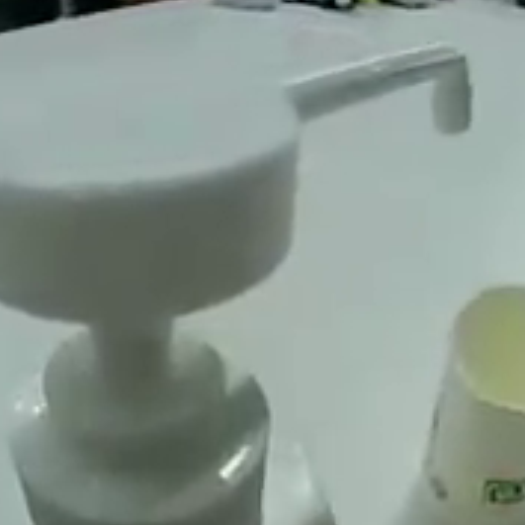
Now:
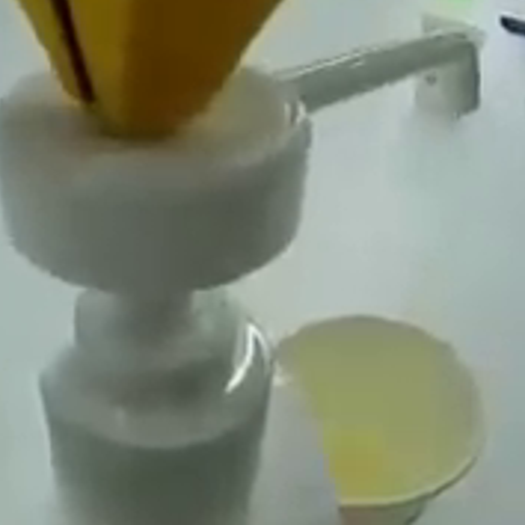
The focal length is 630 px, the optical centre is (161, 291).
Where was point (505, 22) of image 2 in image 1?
out of view
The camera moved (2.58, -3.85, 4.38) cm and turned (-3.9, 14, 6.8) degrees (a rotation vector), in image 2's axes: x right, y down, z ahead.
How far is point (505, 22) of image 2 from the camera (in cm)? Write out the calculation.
Same point in image 1: out of view, so can't triangulate
Depth ≈ 98.2 cm
